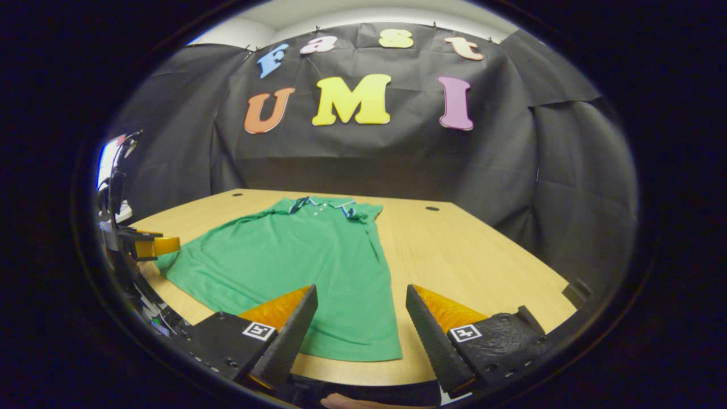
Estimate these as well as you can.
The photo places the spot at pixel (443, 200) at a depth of 0.782 metres.
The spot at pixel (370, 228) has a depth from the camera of 0.433 metres.
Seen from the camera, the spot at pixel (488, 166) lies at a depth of 0.642 metres.
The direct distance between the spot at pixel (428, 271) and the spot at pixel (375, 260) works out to 0.095 metres.
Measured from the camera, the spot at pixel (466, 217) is 0.568 metres away.
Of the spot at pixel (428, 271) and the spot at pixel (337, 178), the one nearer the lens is the spot at pixel (428, 271).
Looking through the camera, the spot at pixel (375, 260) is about 0.306 metres away.
